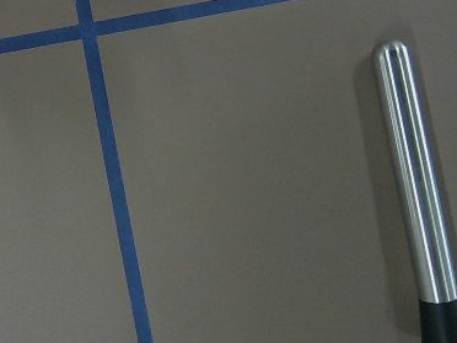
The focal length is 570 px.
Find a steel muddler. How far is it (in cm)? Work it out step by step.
Location: (417, 187)
Endpoints: (401, 203), (444, 195)
Size in pixels = √((444 - 401)² + (203 - 195)²) = 44 px
True size ≈ 2.9 cm
Depth = focal length × true size / size in pixels = 570 × 2.9 / 44 = 37.6 cm
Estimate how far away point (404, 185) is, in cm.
38.5
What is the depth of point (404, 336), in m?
0.395
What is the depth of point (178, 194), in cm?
38.9
